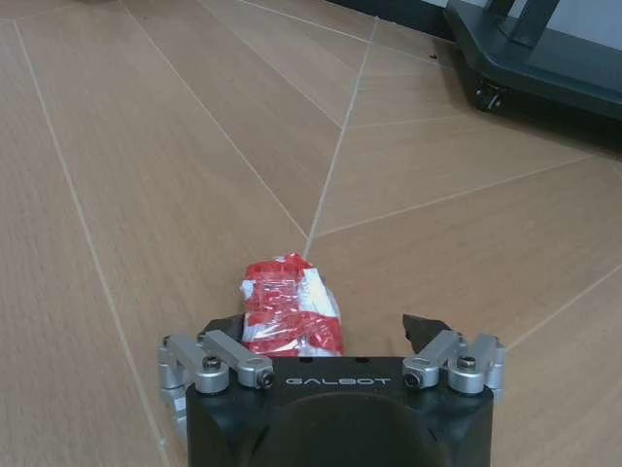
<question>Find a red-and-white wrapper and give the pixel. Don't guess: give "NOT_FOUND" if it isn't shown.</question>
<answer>(289,314)</answer>
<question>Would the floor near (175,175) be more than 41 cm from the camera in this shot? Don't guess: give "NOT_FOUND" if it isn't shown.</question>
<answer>No.</answer>
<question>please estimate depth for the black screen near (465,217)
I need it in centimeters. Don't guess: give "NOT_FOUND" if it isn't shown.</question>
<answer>NOT_FOUND</answer>
